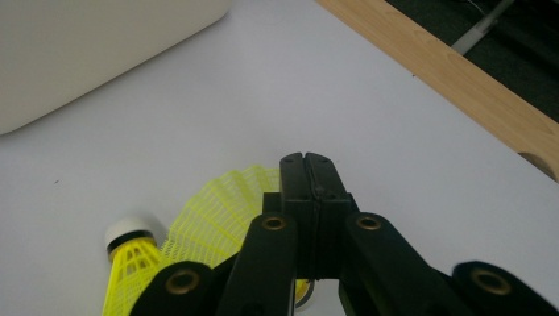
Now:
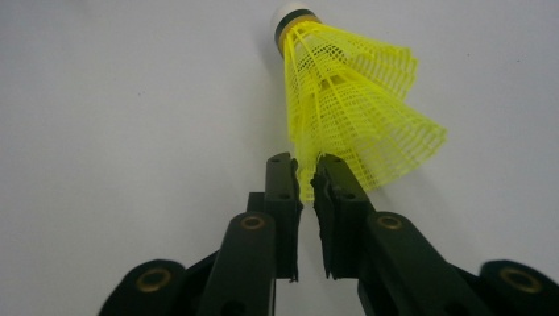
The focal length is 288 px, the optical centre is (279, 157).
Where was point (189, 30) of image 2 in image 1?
[48, 232]
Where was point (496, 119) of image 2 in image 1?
hidden
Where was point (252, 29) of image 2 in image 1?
[109, 209]
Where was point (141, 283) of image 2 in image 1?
on the gripper
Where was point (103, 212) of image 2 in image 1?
out of view
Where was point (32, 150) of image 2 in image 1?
out of view
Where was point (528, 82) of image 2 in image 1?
[351, 173]
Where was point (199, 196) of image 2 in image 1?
out of view
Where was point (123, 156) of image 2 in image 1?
out of view
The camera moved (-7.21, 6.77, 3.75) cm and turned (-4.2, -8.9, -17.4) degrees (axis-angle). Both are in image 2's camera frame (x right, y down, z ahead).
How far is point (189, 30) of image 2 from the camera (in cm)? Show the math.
Same point in image 1: (48, 232)
Lens distortion: small
With the camera's turn undone = (48, 232) rotated by (4.2, 8.9, 17.4) degrees = (108, 146)
Shift in y = 146 − 30 = 116 px
Pixels from centre = 146 − 157 = -11 px
Depth = (focal length × move down − pixels from centre × move ahead) / shift = (288 × 6.77 − (-11) × 3.75) / 116 = (1949.76 − (-41.25)) / 116 = 1991.01 / 116 = 17.2 cm
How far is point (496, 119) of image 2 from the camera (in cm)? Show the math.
Same point in image 1: hidden, so can't triangulate
Depth ≈ 17.4 cm
